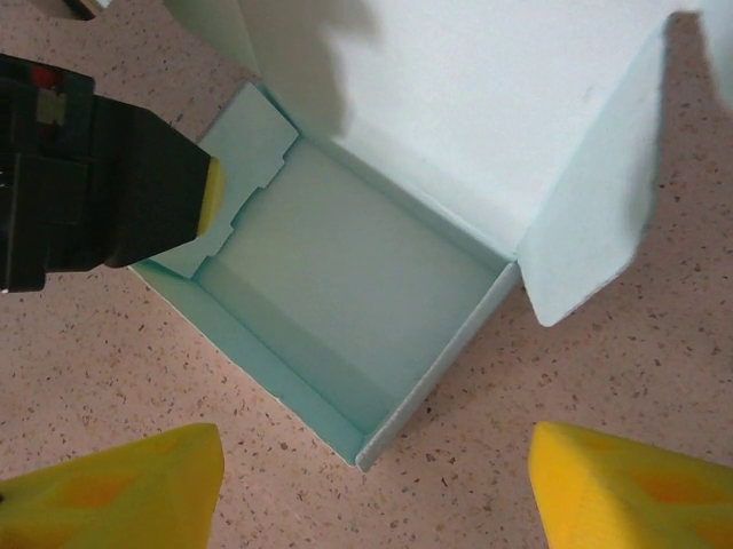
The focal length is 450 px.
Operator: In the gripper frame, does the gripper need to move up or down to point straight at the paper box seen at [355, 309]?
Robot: Down.
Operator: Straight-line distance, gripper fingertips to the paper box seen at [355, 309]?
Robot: Approximately 13.1cm.
